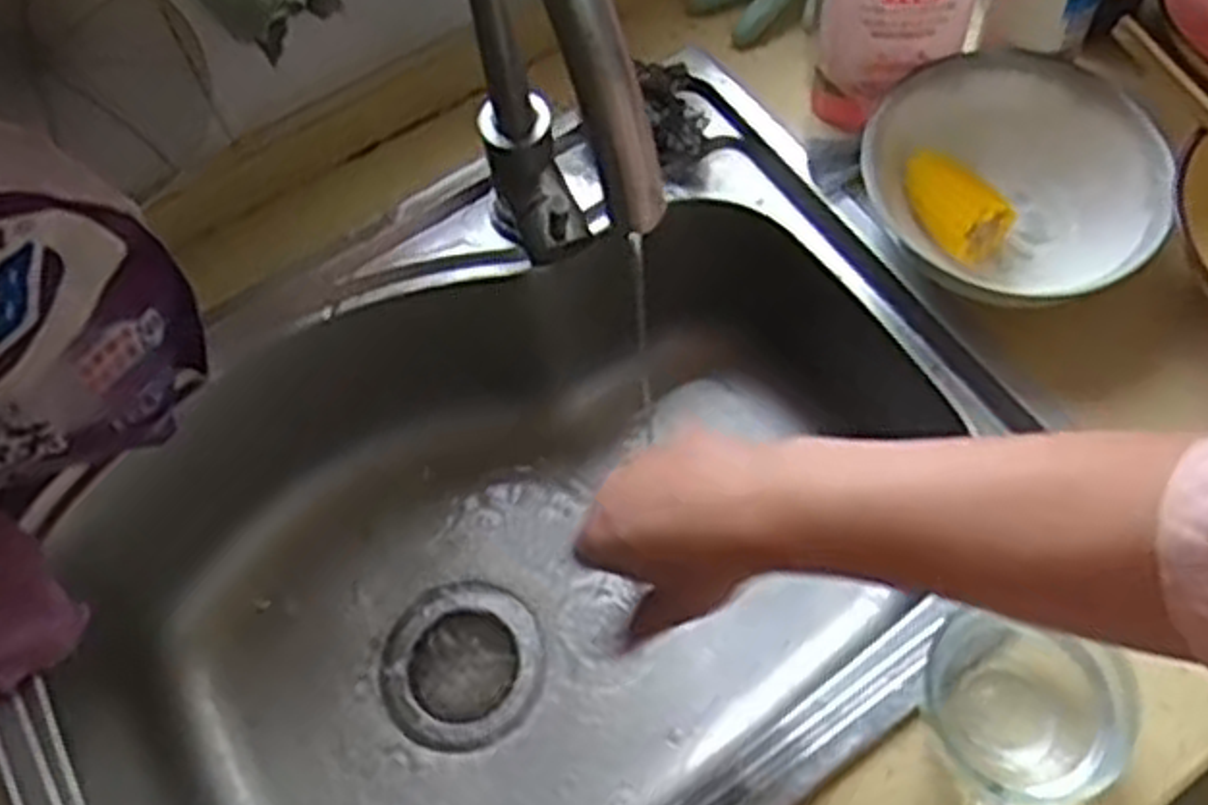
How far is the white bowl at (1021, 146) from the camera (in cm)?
72.2
